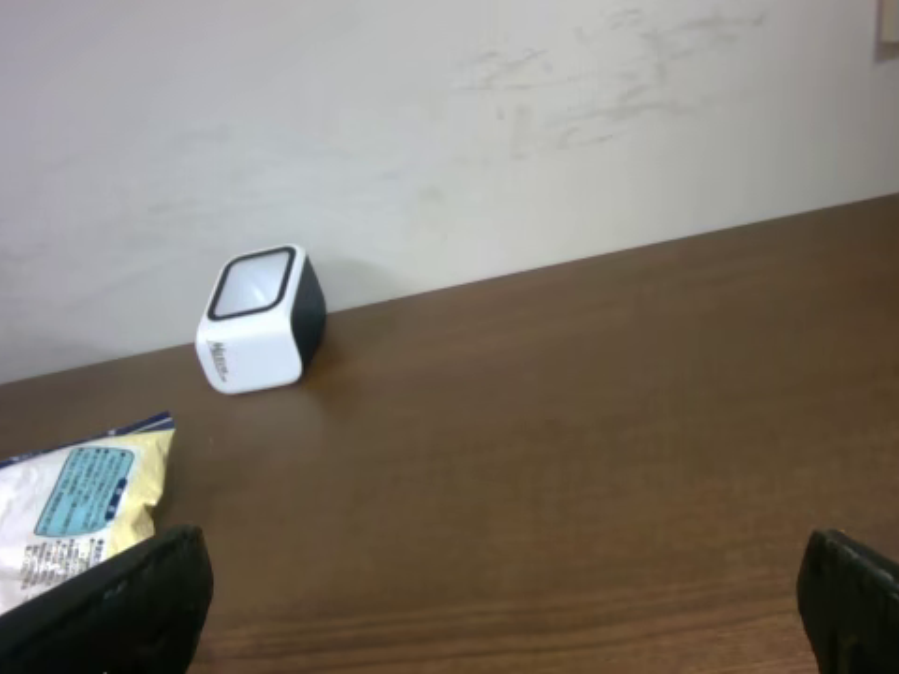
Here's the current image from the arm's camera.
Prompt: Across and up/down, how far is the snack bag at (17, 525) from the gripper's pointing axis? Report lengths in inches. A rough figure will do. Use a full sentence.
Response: In gripper coordinates, pointing the fingers straight at the snack bag at (17, 525) calls for a shift of 10 inches to the left and 6 inches down.

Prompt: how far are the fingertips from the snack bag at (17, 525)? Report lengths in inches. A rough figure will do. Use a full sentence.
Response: Right now, the snack bag at (17, 525) is 14 inches from the gripper tips.

